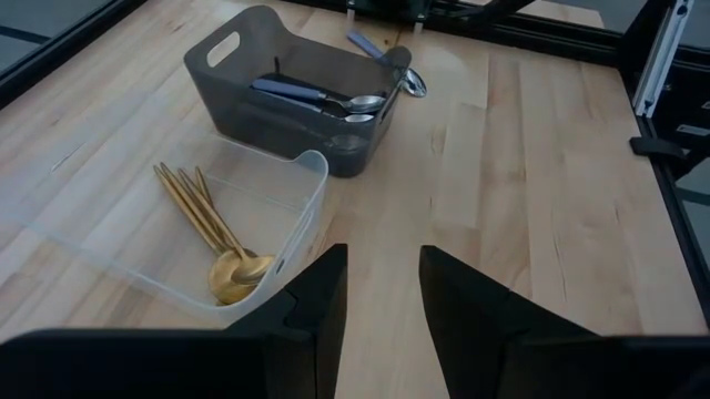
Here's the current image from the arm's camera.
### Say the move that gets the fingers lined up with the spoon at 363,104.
Left 0.4 centimetres and up 2.1 centimetres

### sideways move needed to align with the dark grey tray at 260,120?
Left 10.5 centimetres

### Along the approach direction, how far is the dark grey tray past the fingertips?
25.7 centimetres

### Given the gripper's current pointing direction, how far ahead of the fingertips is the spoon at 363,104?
32.5 centimetres

